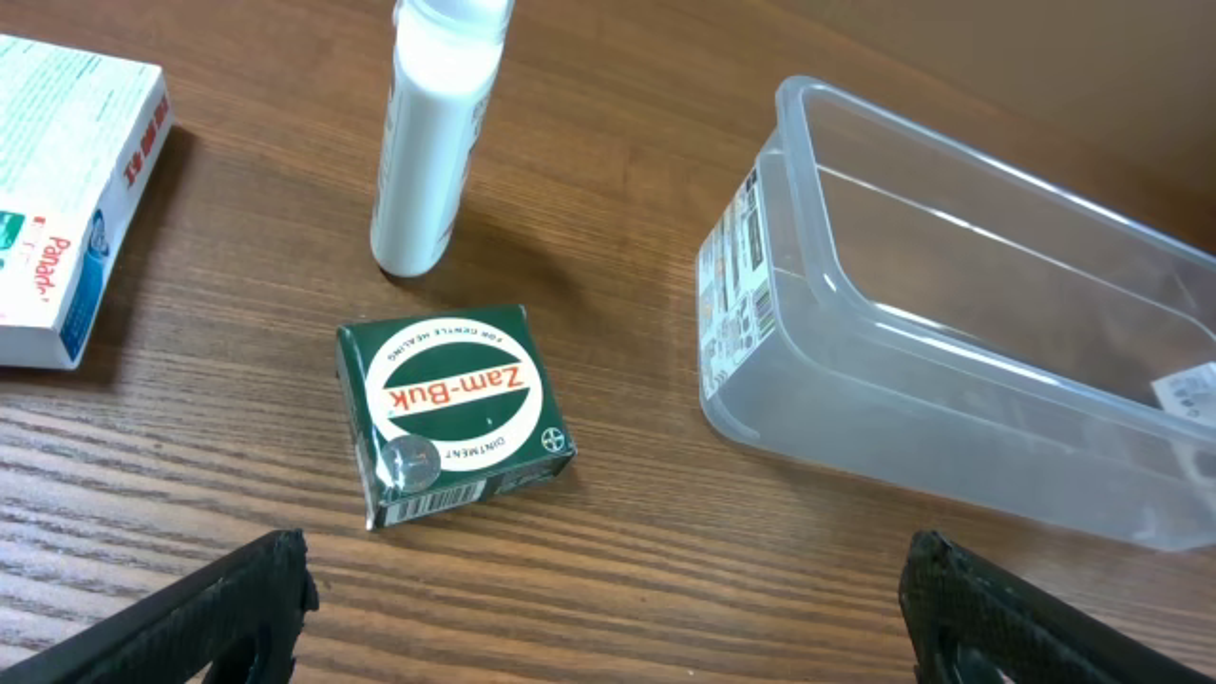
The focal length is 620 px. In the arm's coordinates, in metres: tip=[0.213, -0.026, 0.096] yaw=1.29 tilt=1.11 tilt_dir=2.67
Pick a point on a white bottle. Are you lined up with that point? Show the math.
White bottle: at (449, 29)
Where the gripper would land if lowered straight down: (469, 664)
Error right in the picture ≈ -0.045 m
Error up in the picture ≈ 0.148 m
Picture right, in the arm's axes = (cos(yaw), sin(yaw)) = (cos(1.29), sin(1.29)) = (0.277, 0.961)
Picture up, in the arm's axes = (-sin(yaw), cos(yaw)) = (-0.961, 0.277)
Move = error right × picture right + error up × picture up = -0.045 × (0.277, 0.961) + 0.148 × (-0.961, 0.277) = (-0.155, -0.002) m
Goal = tip + move = (0.213, -0.026) + (-0.155, -0.002) = (0.058, -0.028) m
Length of the move = √((-0.155)² + (-0.002)²) = 0.155 m
Lined up (within 0.02 m)? 0.155 ≥ 0.02, so no
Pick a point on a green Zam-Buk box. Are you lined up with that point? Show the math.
Green Zam-Buk box: at (458, 426)
Where the gripper would land if lowered straight down: (469, 664)
Error right in the picture ≈ -0.016 m
Error up in the picture ≈ 0.061 m
Picture right, in the arm's axes = (cos(yaw), sin(yaw)) = (cos(1.29), sin(1.29)) = (0.277, 0.961)
Picture up, in the arm's axes = (-sin(yaw), cos(yaw)) = (-0.961, 0.277)
Move = error right × picture right + error up × picture up = -0.016 × (0.277, 0.961) + 0.061 × (-0.961, 0.277) = (-0.063, 0.002) m
Goal = tip + move = (0.213, -0.026) + (-0.063, 0.002) = (0.150, -0.024) m
Length of the move = √((-0.063)² + 0.002²) = 0.063 m
Lined up (within 0.02 m)? 0.063 ≥ 0.02, so no
